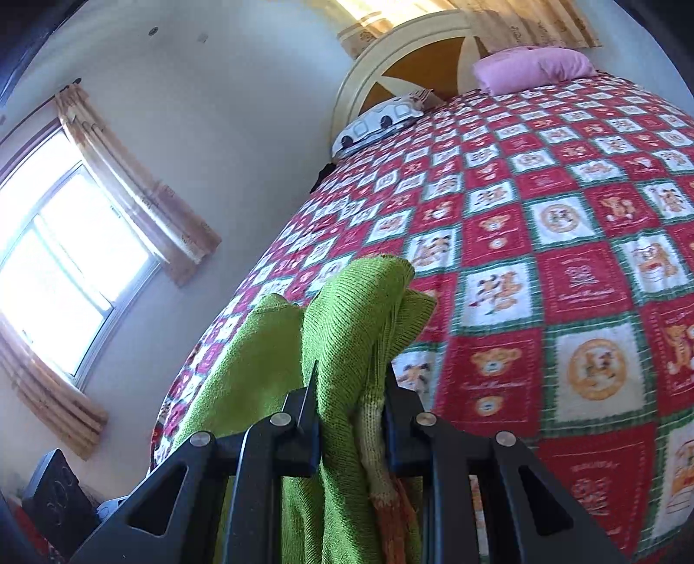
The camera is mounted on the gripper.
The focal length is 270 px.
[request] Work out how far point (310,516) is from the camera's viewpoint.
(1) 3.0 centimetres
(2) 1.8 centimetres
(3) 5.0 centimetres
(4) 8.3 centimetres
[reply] 4
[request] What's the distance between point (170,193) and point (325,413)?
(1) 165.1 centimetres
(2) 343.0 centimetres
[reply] 1
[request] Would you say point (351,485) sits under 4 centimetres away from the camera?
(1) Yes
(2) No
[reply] 2
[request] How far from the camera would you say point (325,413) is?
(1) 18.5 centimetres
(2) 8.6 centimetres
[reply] 2
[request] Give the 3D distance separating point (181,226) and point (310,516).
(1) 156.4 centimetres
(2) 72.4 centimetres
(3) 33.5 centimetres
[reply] 1
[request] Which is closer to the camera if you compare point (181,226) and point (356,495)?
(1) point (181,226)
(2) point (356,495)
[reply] 2
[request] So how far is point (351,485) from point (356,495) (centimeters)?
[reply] 0.5 centimetres.
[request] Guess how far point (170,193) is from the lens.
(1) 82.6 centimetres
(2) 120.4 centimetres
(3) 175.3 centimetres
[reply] 2
